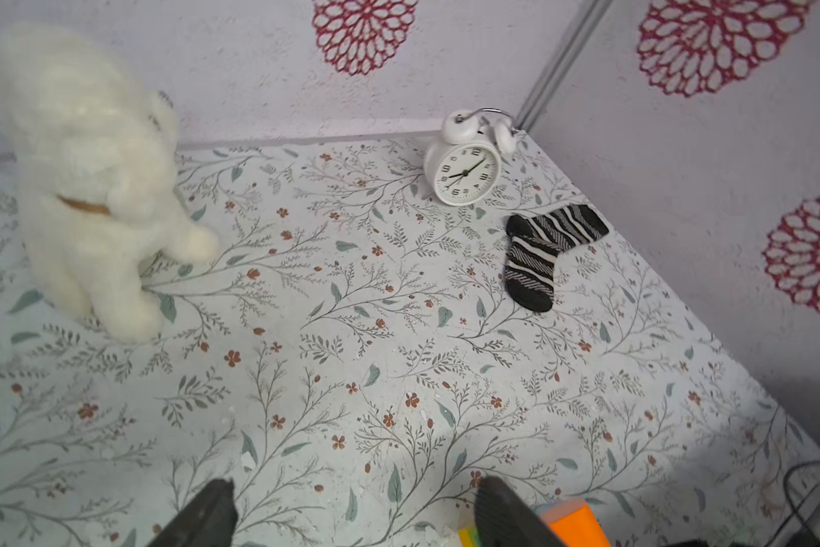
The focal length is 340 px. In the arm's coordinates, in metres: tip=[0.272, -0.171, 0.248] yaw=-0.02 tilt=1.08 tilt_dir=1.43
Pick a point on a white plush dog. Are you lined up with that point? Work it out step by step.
White plush dog: at (90, 130)
Where the gripper would land if lowered straight down: (299, 533)
Error right in the picture ≈ -0.167 m
Error up in the picture ≈ 0.196 m
Picture right, in the arm's axes = (cos(yaw), sin(yaw)) = (cos(-0.02), sin(-0.02)) = (1.000, -0.020)
Picture up, in the arm's axes = (-sin(yaw), cos(yaw)) = (0.020, 1.000)
Move = error right × picture right + error up × picture up = -0.167 × (1.000, -0.020) + 0.196 × (0.020, 1.000) = (-0.163, 0.199) m
New position = tip + move = (0.272, -0.171) + (-0.163, 0.199) = (0.109, 0.028) m
Length of the move = √((-0.163)² + 0.199²) = 0.257 m
Lined up (within 0.02 m)? 0.257 ≥ 0.02, so no
